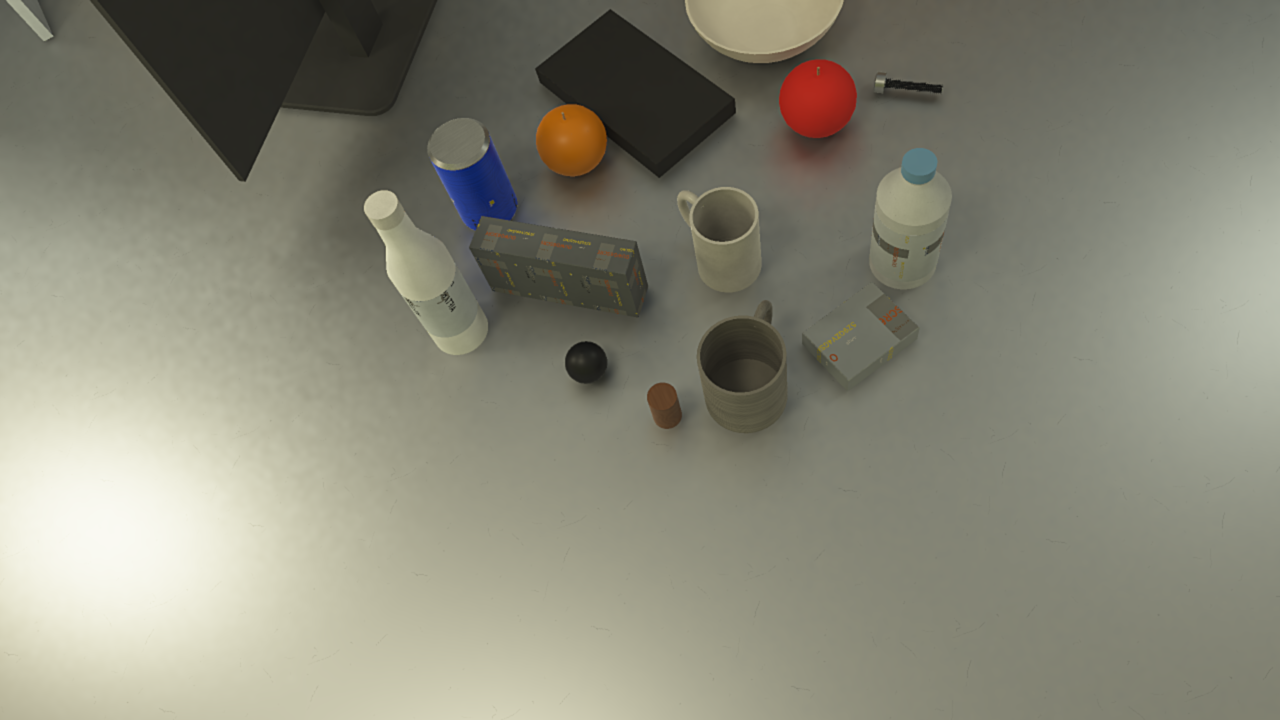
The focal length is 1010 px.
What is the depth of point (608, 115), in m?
1.140
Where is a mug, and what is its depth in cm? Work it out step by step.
Location: (724, 224)
Endpoints: (716, 188), (725, 291)
Size in the image = √((725 − 716)² + (291 − 188)²) = 103 px
True size ≈ 10.5 cm
Distance from the camera = focal length × true size / size in the image = 1010 × 10.5 / 103 = 103.0 cm
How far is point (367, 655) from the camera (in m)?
0.932
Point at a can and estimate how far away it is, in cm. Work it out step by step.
Location: (472, 171)
Endpoints: (445, 187), (500, 160)
Size in the image = √((500 − 445)² + (187 − 160)²) = 61 px
True size ≈ 6.3 cm
Distance from the camera = focal length × true size / size in the image = 1010 × 6.3 / 61 = 104.3 cm
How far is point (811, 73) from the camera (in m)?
1.062
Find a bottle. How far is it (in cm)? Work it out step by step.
Location: (427, 278)
Endpoints: (397, 289), (449, 254)
Size in the image = √((449 − 397)² + (289 − 254)²) = 63 px
True size ≈ 5.8 cm
Distance from the camera = focal length × true size / size in the image = 1010 × 5.8 / 63 = 93.0 cm
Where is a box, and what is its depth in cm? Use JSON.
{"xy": [637, 91], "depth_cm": 115.0}
